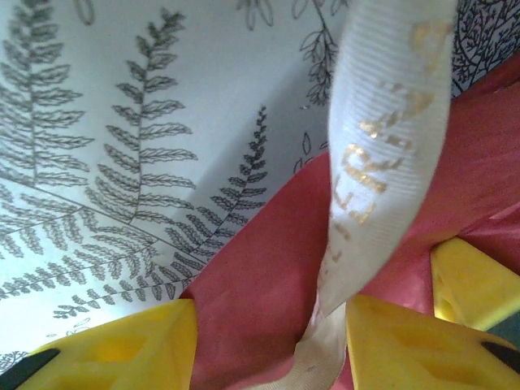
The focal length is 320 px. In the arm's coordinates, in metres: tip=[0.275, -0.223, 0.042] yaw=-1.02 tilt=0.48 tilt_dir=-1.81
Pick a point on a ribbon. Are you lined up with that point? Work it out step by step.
Ribbon: at (382, 162)
Spot straight below the gripper: (260, 290)
Gap right in the picture ~ 0.029 m
Gap up in the picture ~ 0.045 m
Picture right, in the arm's axes = (cos(yaw), sin(yaw)) = (cos(-1.02), sin(-1.02)) = (0.523, -0.852)
Picture up, in the arm's axes = (-sin(yaw), cos(yaw)) = (0.852, 0.523)
Move = gap right * picture right + gap up * picture up = 0.029 * (0.523, -0.852) + 0.045 * (0.852, 0.523) = (0.054, -0.001) m
Target = tip + move = (0.275, -0.223) + (0.054, -0.001) = (0.329, -0.224) m
Length of the move = sqrt(0.054**2 + (-0.001)**2) = 0.054 m
Lined up (within 0.02 m)? 0.054 >= 0.02, so no
